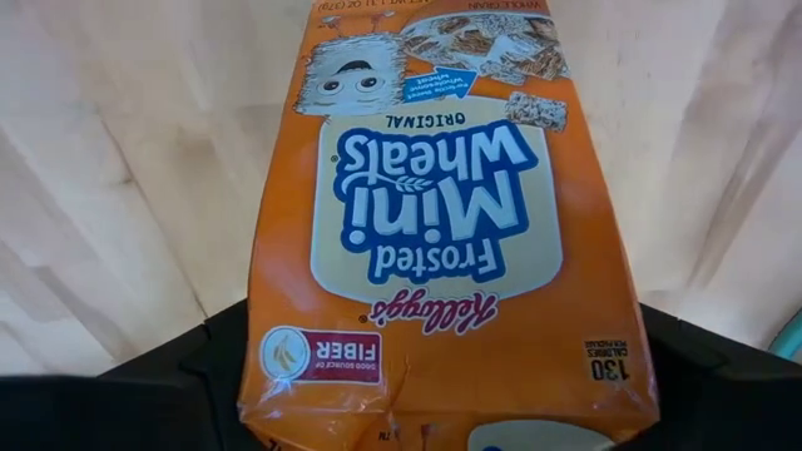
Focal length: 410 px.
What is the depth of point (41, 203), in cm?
20.3
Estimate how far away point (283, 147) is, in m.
0.080
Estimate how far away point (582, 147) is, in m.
0.076
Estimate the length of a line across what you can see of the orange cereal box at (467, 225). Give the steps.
True size ~ 6.2 cm
Endpoints: (258, 225), (615, 225)
Size in pixels = 615 - 258 = 357 px
